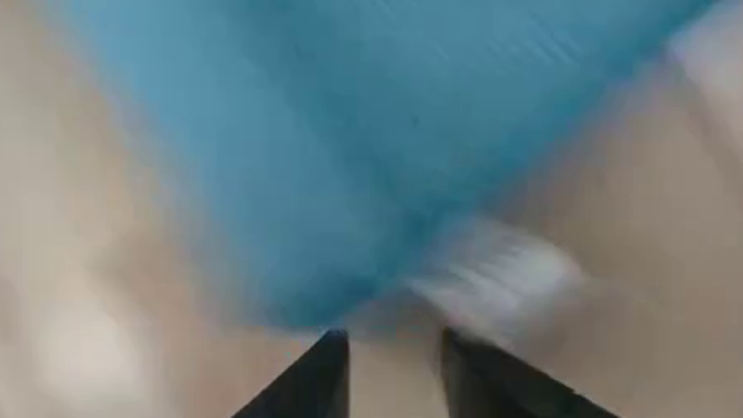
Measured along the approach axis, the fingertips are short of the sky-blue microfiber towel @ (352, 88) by 1.7 centimetres.
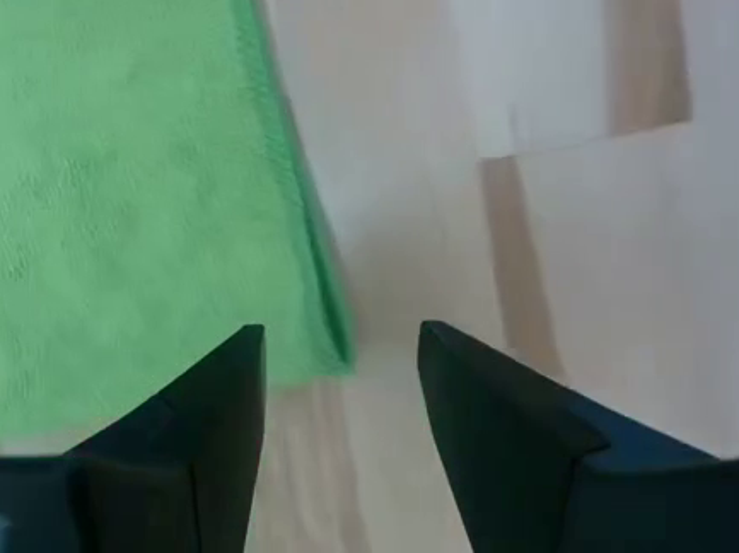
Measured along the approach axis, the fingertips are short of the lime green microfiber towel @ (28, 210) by 7.8 centimetres.
